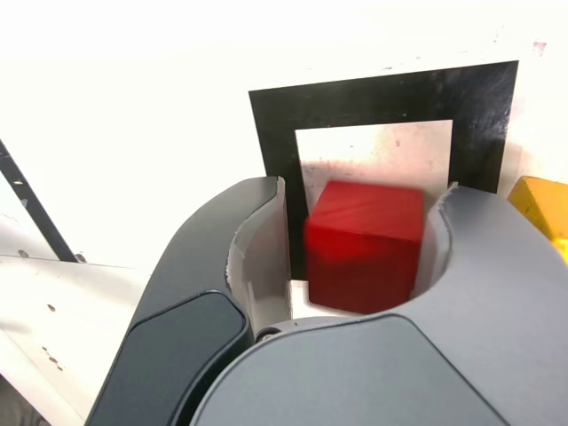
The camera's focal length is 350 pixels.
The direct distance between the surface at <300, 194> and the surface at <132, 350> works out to one hundred twelve millimetres.
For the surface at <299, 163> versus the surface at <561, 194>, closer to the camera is the surface at <561, 194>.
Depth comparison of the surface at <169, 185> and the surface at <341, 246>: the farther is the surface at <169, 185>.
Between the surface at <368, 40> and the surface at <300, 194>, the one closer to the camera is the surface at <368, 40>.
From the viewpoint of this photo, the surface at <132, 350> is sixty-six millimetres away.
